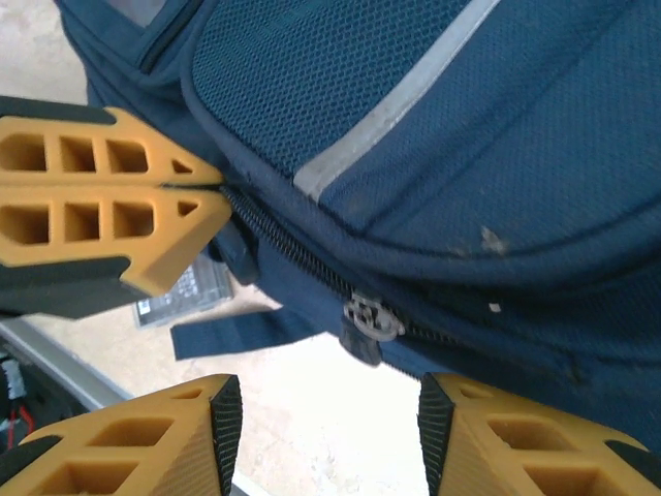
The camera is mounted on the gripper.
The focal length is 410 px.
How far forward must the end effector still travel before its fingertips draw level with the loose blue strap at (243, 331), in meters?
The loose blue strap at (243, 331) is 0.148 meters ahead.

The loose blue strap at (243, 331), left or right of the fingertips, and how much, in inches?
2.4 inches to the left to line up with the loose blue strap at (243, 331).

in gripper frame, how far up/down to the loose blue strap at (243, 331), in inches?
The up/down offset of the loose blue strap at (243, 331) from the tool axis, in the gripper's own frame, is 3.8 inches down.

